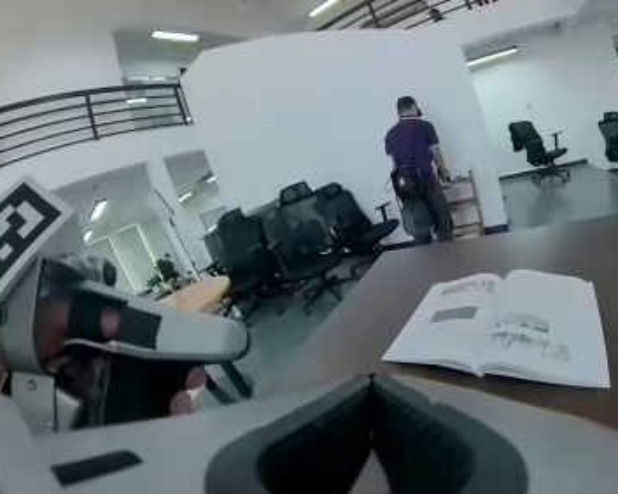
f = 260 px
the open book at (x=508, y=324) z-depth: 33 cm
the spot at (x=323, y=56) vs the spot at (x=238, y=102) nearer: the spot at (x=323, y=56)
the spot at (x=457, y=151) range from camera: 225 cm
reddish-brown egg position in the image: no reddish-brown egg in view
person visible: YES
